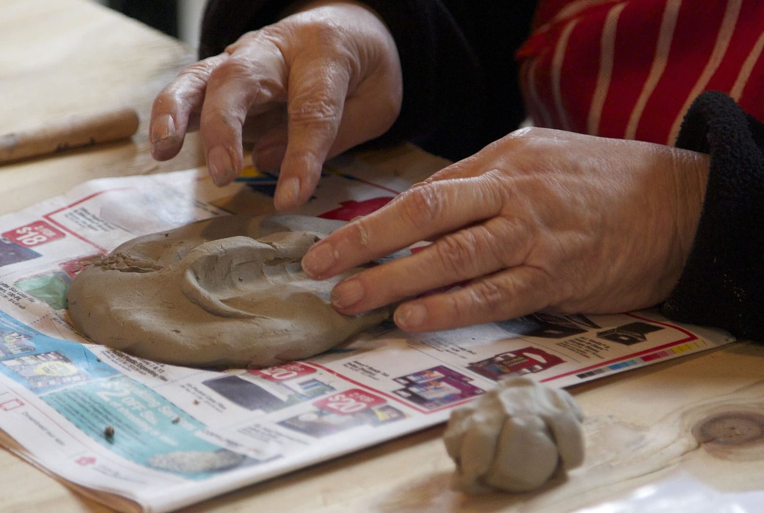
Estimate depth: the clay mask. In centimetres, please. Format: JSON
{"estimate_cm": 54.7}

Estimate depth: point column 462, row 387. In centimetres, please. Format: JSON
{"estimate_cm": 50.5}

Estimate depth: point column 361, row 415. In centimetres, please. Format: JSON
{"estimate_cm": 48.3}

Estimate depth: point column 224, row 283. In centimetres, please. Format: JSON
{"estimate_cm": 55.2}

Estimate depth: point column 428, row 232. In centimetres, please. Format: JSON
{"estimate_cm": 54.4}

